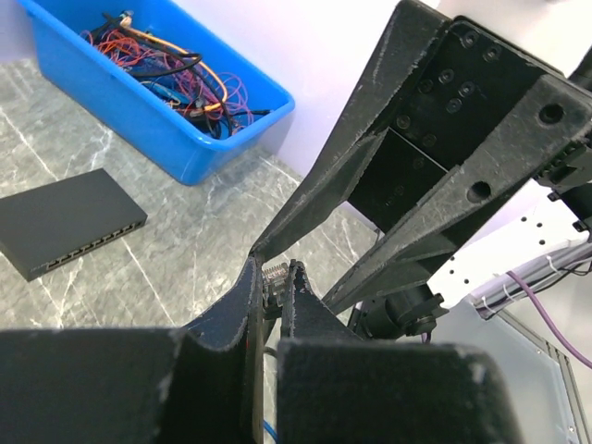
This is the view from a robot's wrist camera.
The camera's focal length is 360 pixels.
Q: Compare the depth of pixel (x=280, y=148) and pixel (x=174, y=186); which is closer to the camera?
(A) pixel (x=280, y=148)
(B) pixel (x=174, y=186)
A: B
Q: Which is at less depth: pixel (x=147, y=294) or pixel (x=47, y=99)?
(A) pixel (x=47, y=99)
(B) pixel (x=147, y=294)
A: B
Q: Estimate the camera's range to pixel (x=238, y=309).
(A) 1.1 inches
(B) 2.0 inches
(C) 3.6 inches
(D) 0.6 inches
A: C
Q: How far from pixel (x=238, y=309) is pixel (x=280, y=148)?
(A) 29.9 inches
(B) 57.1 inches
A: A
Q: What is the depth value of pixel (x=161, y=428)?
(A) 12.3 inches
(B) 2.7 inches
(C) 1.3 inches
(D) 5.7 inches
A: C
